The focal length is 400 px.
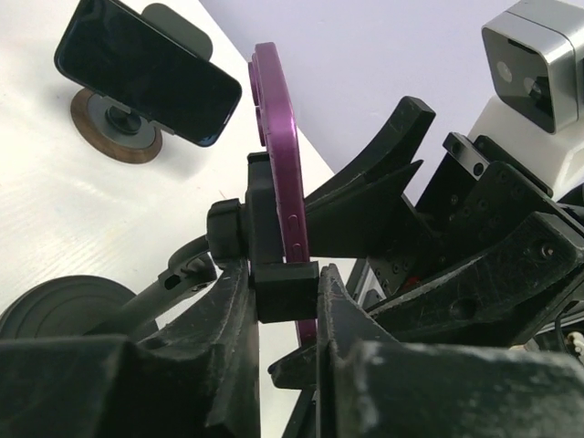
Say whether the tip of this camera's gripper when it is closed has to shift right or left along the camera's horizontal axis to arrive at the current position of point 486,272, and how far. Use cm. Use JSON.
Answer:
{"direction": "right", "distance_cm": 7.2}

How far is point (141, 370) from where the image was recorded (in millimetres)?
43

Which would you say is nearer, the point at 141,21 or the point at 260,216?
the point at 260,216

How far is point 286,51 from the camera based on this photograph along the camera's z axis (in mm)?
721

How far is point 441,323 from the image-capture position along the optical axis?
14.5cm

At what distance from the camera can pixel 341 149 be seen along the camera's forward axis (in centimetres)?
76.6

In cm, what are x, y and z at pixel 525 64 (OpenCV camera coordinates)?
(8.8, -5.8, 14.6)

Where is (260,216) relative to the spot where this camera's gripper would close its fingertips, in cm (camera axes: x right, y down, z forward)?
(-1.2, -1.9, 0.0)

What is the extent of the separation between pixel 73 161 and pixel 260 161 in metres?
0.258

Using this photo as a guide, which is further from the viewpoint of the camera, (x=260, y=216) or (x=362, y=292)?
(x=362, y=292)

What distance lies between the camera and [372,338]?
0.078 metres

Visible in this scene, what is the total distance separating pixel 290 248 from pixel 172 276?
0.089 meters

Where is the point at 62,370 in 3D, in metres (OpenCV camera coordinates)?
(-0.020, 0.013, 0.035)

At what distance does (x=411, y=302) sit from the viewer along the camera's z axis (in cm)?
15.5

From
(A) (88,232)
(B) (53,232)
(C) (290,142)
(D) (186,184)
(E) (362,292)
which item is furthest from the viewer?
(E) (362,292)

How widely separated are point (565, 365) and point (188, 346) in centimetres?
5.8

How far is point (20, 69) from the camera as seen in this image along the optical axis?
1.201ft

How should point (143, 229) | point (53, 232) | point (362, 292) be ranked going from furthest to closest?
point (362, 292) → point (143, 229) → point (53, 232)

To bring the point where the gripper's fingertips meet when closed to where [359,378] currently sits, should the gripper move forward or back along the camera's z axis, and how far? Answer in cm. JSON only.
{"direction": "back", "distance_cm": 10.8}

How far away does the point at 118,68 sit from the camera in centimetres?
33.7

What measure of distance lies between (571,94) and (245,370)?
0.148 metres

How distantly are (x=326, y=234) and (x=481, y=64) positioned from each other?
557 millimetres

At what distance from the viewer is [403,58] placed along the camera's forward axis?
66.2cm

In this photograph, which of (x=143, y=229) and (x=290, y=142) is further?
(x=143, y=229)

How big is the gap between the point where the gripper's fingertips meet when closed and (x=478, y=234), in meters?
0.088

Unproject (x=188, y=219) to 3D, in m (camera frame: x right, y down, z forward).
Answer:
(-0.110, 0.001, 0.422)

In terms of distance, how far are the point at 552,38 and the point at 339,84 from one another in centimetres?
60.8
